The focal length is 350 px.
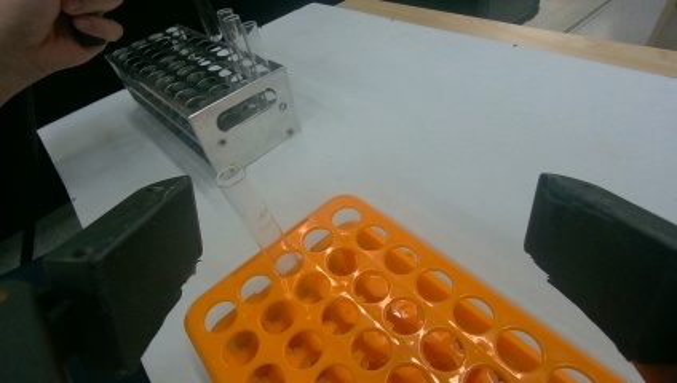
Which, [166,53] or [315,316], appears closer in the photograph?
[315,316]

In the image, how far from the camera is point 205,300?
18.8cm

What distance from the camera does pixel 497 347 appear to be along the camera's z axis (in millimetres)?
152

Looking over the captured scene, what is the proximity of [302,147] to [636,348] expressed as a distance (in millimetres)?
308

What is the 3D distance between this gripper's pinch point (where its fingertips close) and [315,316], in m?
0.082

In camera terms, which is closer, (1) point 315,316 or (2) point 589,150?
(1) point 315,316

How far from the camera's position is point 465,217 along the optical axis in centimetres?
25.9

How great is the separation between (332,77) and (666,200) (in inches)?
13.55

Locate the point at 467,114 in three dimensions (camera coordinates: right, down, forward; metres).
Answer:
(0.129, -0.078, 0.345)

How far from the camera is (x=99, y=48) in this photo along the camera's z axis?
1.140ft

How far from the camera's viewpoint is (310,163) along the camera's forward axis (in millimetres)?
330

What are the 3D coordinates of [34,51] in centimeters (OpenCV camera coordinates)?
(-27.2, -12.6, 30.9)

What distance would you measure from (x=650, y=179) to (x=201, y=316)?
1.056 feet

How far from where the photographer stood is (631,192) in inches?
9.89

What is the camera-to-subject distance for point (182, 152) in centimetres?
37.2

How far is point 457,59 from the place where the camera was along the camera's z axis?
42.3 cm

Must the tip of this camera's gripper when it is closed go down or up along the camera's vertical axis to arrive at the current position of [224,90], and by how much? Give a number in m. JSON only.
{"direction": "up", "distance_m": 0.099}

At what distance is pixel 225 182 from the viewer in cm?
15.0

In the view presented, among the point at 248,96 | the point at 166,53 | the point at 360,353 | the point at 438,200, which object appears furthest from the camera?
the point at 166,53

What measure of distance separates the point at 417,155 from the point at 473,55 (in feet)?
0.651

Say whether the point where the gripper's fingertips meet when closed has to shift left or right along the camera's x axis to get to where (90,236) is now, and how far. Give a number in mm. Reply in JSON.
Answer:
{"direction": "left", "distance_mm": 54}

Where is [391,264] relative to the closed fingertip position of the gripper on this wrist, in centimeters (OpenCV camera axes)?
(2.1, 3.1, 7.9)

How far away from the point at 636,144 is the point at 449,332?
253 millimetres

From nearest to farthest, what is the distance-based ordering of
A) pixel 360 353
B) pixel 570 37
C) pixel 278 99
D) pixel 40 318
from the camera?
pixel 40 318 → pixel 360 353 → pixel 278 99 → pixel 570 37

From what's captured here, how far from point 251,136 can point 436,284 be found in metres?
0.226

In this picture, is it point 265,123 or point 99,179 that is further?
point 99,179

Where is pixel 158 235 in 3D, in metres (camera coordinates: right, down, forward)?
(-0.037, 0.009, 0.072)
